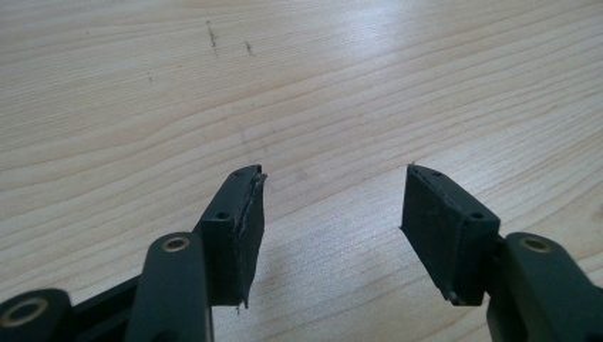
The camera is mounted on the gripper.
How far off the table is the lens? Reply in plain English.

It's 13.0 cm up.

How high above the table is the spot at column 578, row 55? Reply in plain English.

Its height is 0.0 cm.

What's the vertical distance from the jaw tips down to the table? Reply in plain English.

The tips are 2.9 cm up.

